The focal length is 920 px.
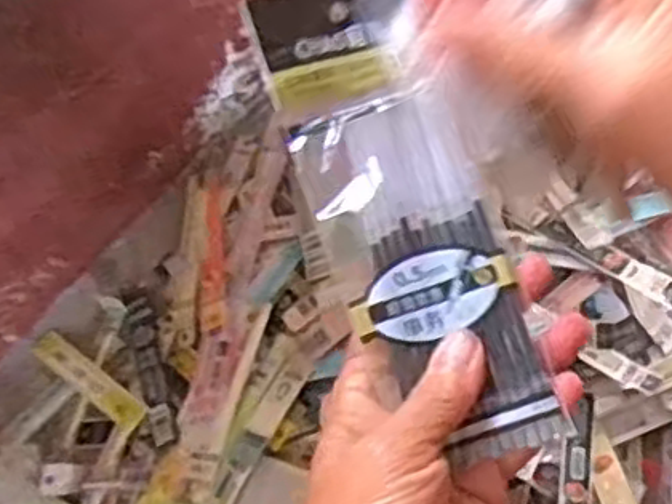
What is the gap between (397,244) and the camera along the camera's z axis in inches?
13.39

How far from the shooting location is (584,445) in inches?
27.93

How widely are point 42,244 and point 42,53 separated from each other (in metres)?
0.190

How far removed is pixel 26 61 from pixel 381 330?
53.0cm

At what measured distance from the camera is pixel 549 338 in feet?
1.049

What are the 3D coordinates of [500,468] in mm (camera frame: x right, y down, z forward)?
(59, 78, 322)

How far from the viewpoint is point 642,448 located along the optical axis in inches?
28.94

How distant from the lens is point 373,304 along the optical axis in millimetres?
332

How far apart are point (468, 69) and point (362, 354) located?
0.408 ft

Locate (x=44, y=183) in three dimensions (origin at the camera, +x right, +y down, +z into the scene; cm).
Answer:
(-23.1, -5.5, 86.5)

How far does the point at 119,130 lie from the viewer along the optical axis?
2.873 ft

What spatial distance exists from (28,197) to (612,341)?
504 mm

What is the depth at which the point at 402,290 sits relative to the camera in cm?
33.4

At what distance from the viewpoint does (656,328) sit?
738 millimetres

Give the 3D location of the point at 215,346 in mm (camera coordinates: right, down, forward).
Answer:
(-96, 84, 850)

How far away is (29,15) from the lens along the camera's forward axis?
29.59 inches
